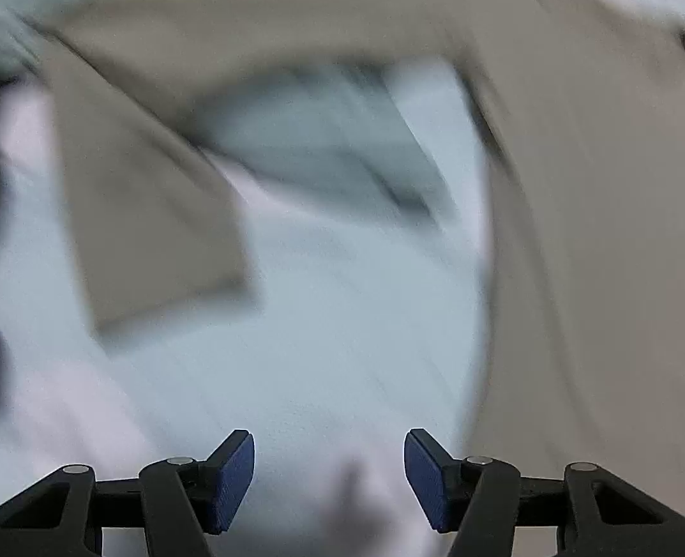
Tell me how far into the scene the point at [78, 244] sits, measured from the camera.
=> 19.6 centimeters
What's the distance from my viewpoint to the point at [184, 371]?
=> 19.3 centimeters
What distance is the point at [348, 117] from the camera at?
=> 23.8 centimeters
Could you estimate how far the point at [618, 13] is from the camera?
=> 34.6 centimeters
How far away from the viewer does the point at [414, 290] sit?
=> 22.7 centimeters
